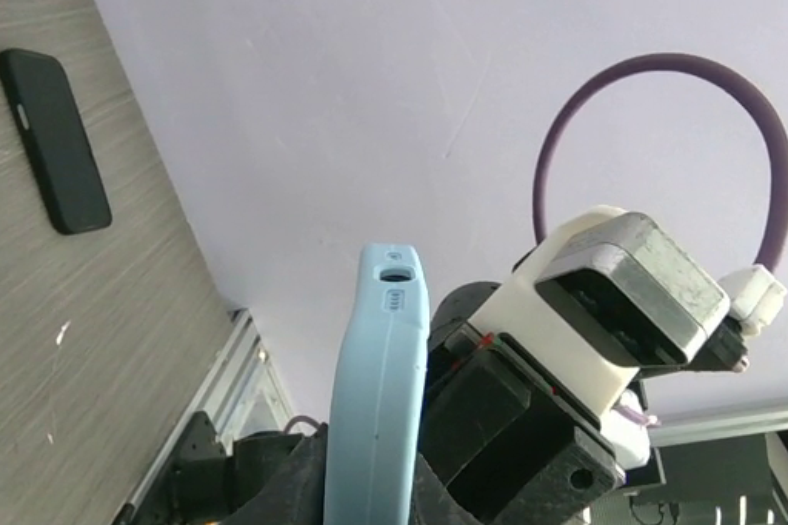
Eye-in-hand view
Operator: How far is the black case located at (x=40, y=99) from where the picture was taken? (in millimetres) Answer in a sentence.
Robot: The estimated depth of the black case located at (x=40, y=99) from the camera is 548 mm.
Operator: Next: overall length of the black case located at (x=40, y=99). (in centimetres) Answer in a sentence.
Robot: Lengthwise, the black case located at (x=40, y=99) comes in at around 15.0 cm.
